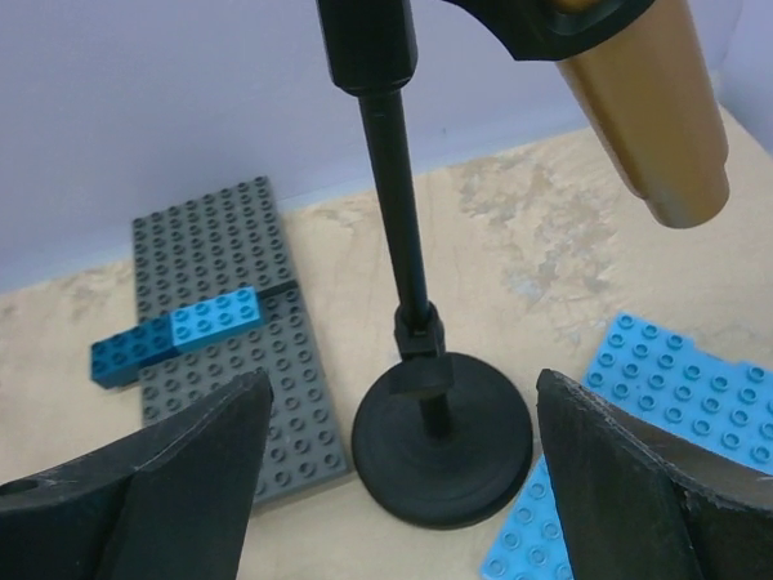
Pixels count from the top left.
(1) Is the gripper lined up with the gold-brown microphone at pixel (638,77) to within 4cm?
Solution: No.
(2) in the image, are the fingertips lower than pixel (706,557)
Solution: No.
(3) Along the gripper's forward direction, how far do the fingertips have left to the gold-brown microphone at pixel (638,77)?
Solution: The gold-brown microphone at pixel (638,77): 5.1cm.
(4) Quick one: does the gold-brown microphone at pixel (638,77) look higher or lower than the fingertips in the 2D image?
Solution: The gold-brown microphone at pixel (638,77) is higher in the 2D image.
